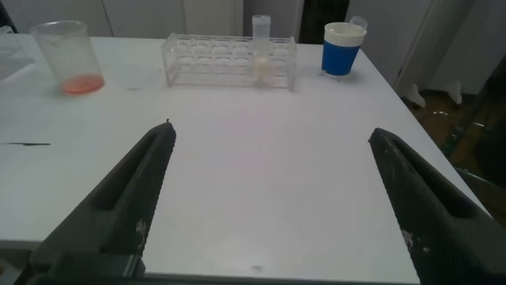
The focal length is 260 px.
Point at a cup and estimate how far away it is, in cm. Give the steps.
Position in the image: (62, 38)
Endpoints: (56, 21), (78, 93)
Apparent size = √((78 − 56)² + (93 − 21)²) = 75 px
True size ≈ 12.1 cm
Depth = focal length × true size ÷ apparent size = 260 × 12.1 ÷ 75 = 41.9 cm
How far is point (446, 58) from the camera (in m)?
1.702
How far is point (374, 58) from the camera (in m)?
1.562
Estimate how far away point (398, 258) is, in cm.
24.8
